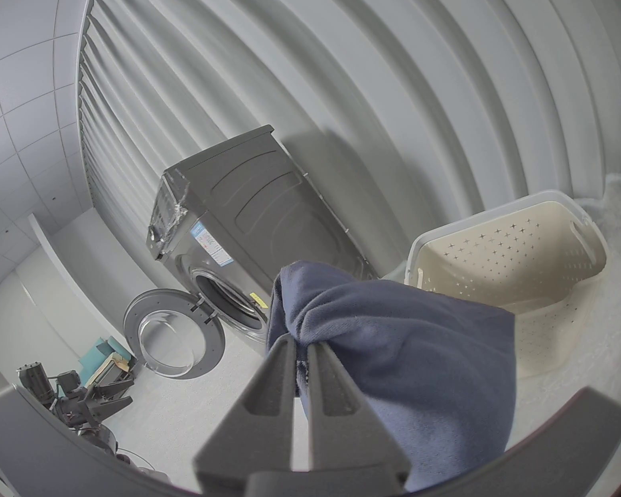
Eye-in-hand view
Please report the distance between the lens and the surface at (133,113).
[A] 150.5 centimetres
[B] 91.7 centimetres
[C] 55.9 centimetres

B

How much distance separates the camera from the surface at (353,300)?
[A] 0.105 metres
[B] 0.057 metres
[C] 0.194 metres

A

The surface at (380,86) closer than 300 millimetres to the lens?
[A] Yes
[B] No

B

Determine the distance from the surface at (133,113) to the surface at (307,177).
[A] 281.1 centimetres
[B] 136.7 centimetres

B

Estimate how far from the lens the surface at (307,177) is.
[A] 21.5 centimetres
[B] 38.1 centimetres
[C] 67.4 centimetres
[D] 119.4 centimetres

C

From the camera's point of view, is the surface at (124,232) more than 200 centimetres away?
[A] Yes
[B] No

A

